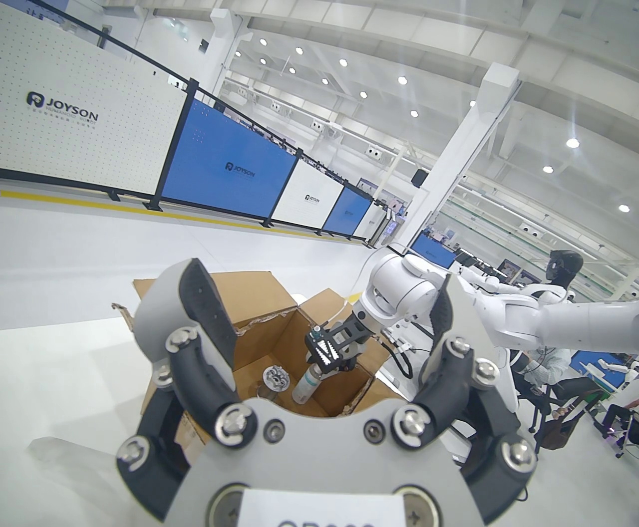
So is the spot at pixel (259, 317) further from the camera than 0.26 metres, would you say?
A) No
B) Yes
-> B
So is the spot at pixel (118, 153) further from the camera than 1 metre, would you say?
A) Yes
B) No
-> A
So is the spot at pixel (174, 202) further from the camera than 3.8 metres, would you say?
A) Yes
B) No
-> B
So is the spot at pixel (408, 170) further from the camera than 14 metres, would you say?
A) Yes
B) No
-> B
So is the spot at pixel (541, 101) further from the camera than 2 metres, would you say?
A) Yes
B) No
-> A
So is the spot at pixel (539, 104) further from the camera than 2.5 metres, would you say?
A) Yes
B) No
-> A
